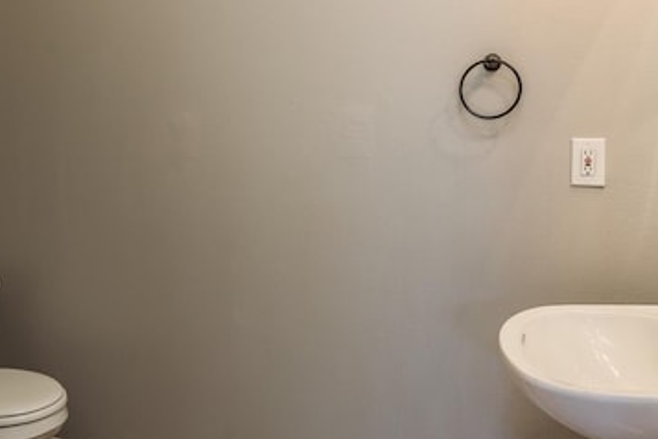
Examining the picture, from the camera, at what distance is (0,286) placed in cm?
231

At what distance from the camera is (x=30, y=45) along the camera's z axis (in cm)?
217

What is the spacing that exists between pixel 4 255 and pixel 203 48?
1147 millimetres

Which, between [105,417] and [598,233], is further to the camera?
[105,417]

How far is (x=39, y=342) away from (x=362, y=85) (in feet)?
5.07

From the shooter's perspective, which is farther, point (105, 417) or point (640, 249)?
point (105, 417)

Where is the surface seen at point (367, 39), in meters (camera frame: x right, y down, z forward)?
(0.11, -0.52, 1.72)

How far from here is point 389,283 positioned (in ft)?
5.84

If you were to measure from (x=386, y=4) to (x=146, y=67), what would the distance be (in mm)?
850

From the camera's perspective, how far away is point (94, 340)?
2.19 metres

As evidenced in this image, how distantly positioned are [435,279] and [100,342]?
4.02 ft

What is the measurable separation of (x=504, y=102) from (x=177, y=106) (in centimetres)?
103

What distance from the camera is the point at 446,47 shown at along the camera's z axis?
1648 millimetres

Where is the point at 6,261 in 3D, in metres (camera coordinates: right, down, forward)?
(-1.23, 0.15, 2.30)

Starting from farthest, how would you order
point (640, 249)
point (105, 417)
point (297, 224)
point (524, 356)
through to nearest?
point (105, 417) > point (297, 224) > point (640, 249) > point (524, 356)

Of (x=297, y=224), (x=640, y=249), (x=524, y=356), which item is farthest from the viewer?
(x=297, y=224)

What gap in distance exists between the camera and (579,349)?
139 cm

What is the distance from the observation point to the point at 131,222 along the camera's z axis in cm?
208

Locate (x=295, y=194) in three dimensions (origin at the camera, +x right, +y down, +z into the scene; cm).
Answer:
(-10, -8, 186)

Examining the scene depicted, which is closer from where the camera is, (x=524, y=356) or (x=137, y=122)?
(x=524, y=356)

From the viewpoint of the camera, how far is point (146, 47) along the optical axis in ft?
6.54

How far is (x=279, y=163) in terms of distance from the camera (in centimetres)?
186

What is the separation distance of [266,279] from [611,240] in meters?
0.98
